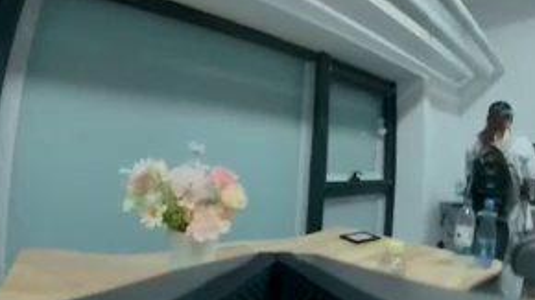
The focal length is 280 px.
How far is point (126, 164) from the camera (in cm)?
115.9
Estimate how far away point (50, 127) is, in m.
0.98
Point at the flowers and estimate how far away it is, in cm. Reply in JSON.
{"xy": [183, 194], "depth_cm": 36.0}
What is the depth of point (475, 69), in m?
2.38
